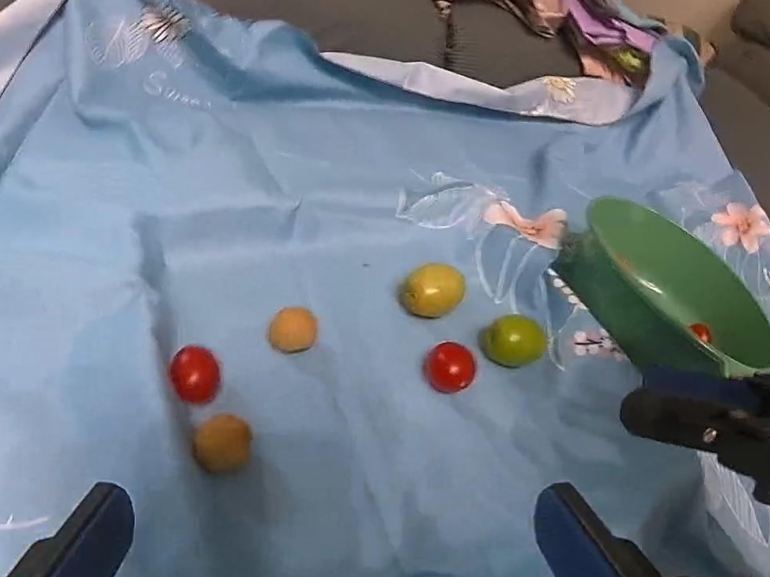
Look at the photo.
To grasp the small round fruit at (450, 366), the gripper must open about three centimetres.
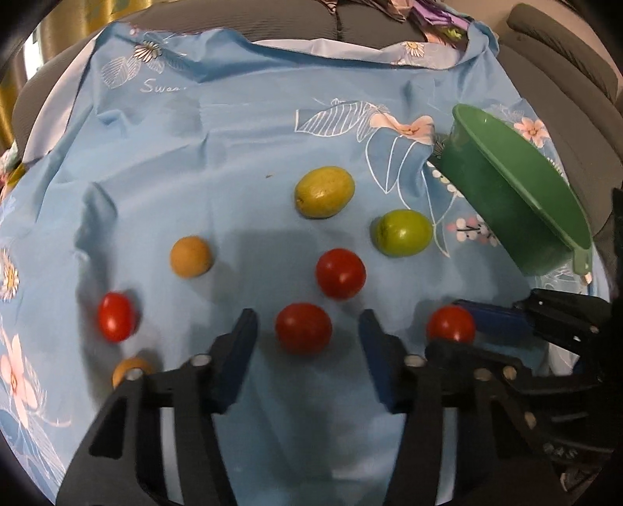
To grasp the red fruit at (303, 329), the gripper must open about three centimetres.
